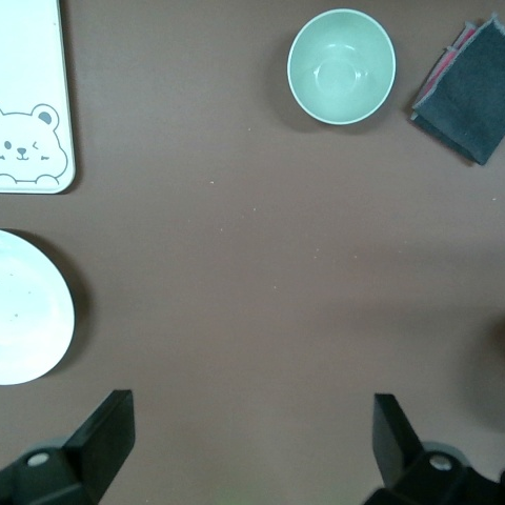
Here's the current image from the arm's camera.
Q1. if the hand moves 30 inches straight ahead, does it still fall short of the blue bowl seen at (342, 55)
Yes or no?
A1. No.

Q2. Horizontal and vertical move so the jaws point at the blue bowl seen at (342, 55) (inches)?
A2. right by 3.3, up by 10.2

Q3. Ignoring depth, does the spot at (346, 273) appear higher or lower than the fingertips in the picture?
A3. Higher.

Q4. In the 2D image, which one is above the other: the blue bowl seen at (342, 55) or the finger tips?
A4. The blue bowl seen at (342, 55).

